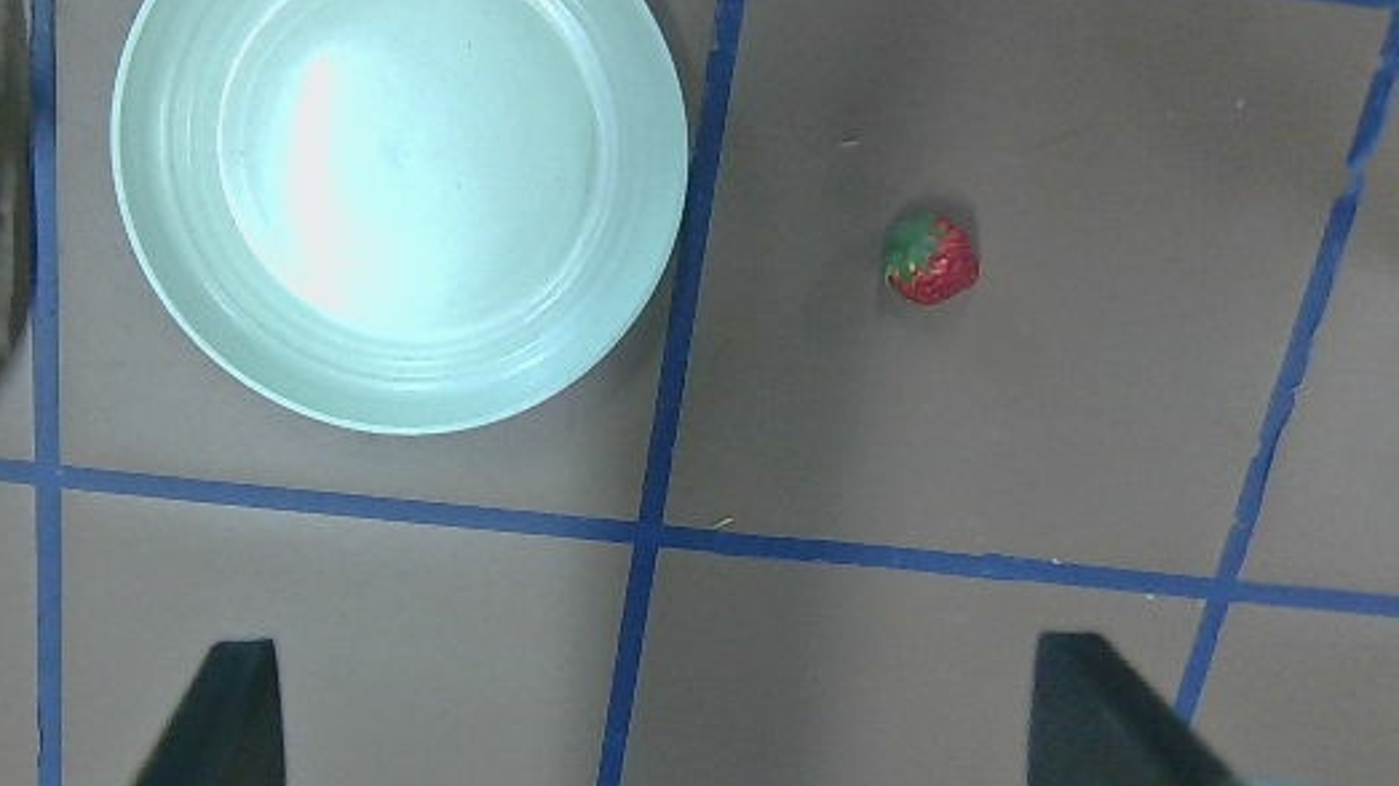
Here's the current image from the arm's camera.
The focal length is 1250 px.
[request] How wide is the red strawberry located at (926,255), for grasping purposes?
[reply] About 1.2 in across.
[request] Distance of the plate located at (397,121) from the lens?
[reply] It's 17.4 in away.
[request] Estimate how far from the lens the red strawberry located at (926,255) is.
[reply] It's about 17.3 in away.
